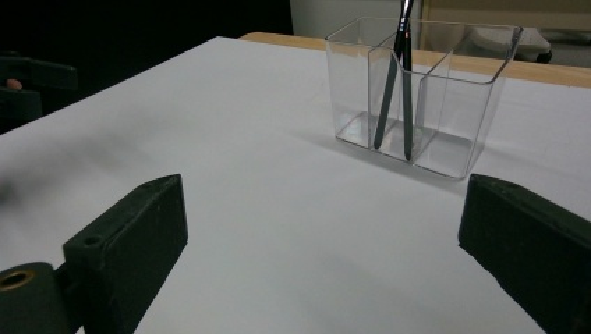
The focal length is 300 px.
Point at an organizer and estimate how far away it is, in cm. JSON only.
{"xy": [443, 92], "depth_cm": 20.4}
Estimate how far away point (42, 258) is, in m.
0.25
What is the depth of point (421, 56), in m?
0.26
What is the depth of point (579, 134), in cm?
25.9
